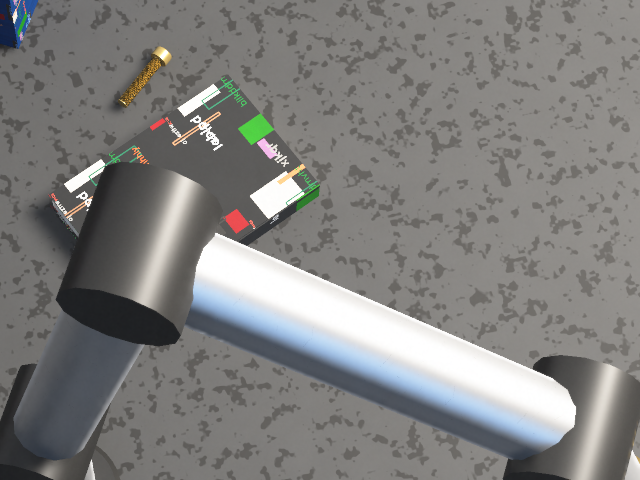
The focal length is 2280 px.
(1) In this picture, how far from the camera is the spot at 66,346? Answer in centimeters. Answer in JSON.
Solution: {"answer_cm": 133}
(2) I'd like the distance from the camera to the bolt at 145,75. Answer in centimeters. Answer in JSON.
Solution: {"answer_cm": 189}
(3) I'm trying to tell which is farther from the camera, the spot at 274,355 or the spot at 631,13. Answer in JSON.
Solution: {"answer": "spot at 631,13"}
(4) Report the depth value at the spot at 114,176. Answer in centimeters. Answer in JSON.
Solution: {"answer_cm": 121}
